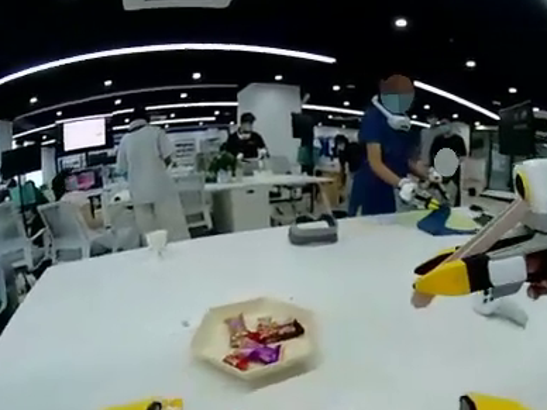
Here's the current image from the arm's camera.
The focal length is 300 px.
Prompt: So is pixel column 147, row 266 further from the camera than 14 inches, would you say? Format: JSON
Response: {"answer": true}

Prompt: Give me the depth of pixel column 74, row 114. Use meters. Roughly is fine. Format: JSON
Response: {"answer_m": 5.06}

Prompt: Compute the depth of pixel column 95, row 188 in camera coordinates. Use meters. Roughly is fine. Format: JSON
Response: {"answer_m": 2.56}

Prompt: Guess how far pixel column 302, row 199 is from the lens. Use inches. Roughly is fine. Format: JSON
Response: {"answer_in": 177}

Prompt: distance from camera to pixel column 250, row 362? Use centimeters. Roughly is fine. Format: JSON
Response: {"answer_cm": 39}

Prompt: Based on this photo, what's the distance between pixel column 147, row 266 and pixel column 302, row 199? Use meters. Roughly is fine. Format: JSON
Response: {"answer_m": 3.75}

